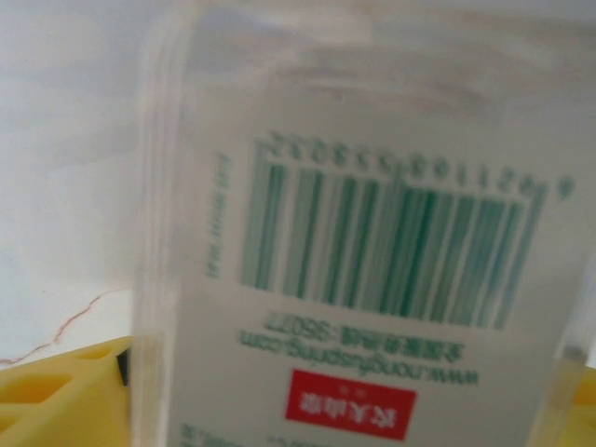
Q1. which one closer to camera, the spot at <155, 214> or the spot at <228, 371>?
A1. the spot at <228, 371>

Q2. How far does the camera sit from the spot at <106, 64>?
A2. about 99 millimeters

Q3. What distance separates the spot at <215, 26> from the camera?
A3. about 94 millimeters

Q4. Say the depth of the spot at <46, 268>.
A4. about 113 millimeters

Q5. I'd like the distance from the camera to the spot at <569, 23>.
A5. about 87 millimeters

